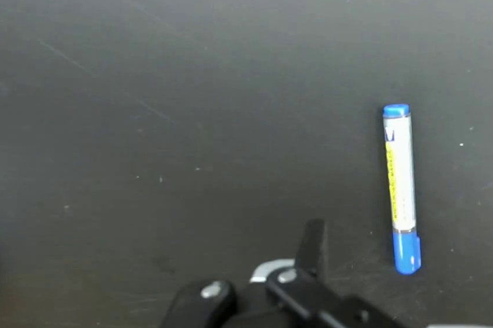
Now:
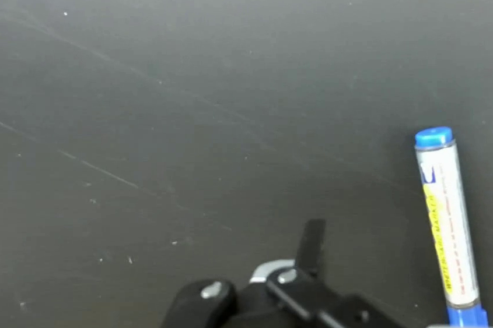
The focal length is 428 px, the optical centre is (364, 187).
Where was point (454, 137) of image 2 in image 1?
[410, 111]
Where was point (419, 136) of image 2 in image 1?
[386, 108]
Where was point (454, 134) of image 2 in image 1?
[410, 109]
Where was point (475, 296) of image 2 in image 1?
[413, 225]
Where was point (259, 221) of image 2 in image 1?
[265, 159]
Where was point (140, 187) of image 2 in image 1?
[177, 124]
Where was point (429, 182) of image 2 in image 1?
[390, 140]
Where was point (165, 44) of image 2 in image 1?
[212, 21]
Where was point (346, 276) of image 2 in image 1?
[324, 206]
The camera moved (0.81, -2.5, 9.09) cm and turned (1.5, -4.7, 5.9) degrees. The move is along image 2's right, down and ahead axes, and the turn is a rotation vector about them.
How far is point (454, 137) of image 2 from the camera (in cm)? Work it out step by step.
In image 1: (410, 111)
Lens distortion: small
Without the rotation = (410, 111) rotated by (-1.5, 4.7, -5.9) degrees = (438, 116)
Disparity in y = 116 - 137 = -21 px
Pixels from centre = 116 - 187 = -71 px
Depth = (focal length * move down - pixels from centre * move ahead) / disparity = (428 * (-2.5) - (-71) * 9.09) / (-21) = (-1070 - (-645.39)) / (-21) = -424.61 / (-21) = 20.2 cm
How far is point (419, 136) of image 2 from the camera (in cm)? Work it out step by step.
In image 1: (386, 108)
Lens distortion: small
Without the rotation = (386, 108) rotated by (-1.5, 4.7, -5.9) degrees = (413, 115)
Disparity in y = 115 - 136 = -21 px
Pixels from centre = 115 - 187 = -72 px
Depth = (focal length * move down - pixels from centre * move ahead) / disparity = (428 * (-2.5) - (-72) * 9.09) / (-21) = (-1070 - (-654.48)) / (-21) = -415.52 / (-21) = 19.8 cm
